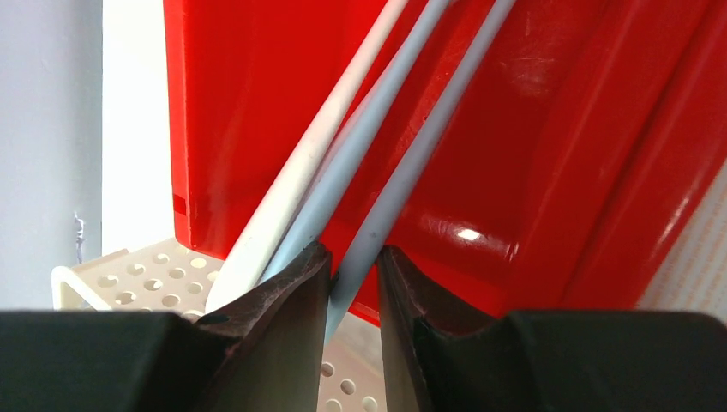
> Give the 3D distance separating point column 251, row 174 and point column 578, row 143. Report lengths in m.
Approx. 0.110m
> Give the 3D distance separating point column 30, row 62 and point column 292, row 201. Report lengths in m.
Approx. 0.230m
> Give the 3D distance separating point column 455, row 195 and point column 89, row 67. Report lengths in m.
Approx. 0.277m
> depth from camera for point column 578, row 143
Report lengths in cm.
Approx. 7.1cm
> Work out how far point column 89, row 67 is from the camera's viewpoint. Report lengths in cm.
Approx. 26.5cm
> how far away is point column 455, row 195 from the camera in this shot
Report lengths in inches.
Approx. 6.3in
